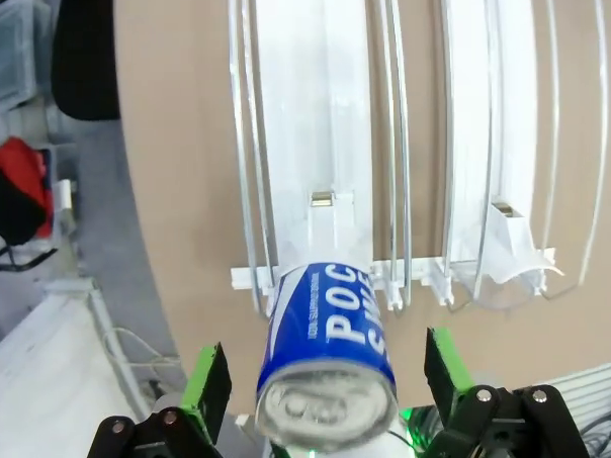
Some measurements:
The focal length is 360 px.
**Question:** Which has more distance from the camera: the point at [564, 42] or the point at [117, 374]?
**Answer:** the point at [117, 374]

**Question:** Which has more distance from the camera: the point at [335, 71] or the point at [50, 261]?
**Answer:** the point at [50, 261]

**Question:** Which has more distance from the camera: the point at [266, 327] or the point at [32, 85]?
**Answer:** the point at [32, 85]

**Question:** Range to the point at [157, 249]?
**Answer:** 25.6 centimeters

